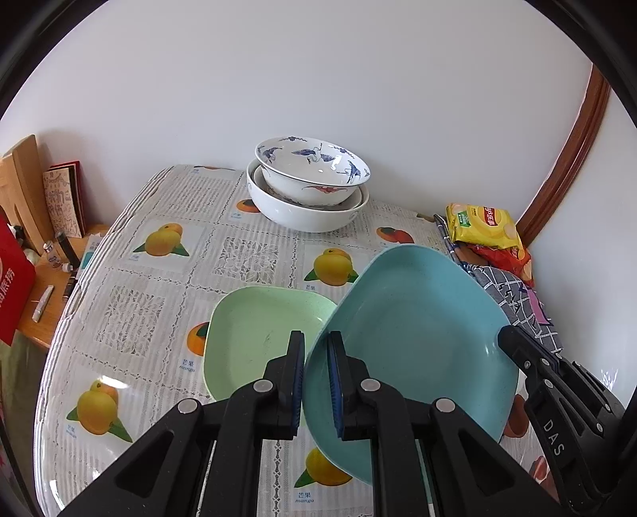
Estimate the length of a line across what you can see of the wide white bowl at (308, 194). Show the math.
Physical span ≈ 11.6 cm
Edges: (265, 181), (345, 199)
Span in pixels = √((345 - 265)² + (199 - 181)²) = 82 px
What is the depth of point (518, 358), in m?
0.113
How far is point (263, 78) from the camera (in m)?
0.325
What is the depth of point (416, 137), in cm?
41.1
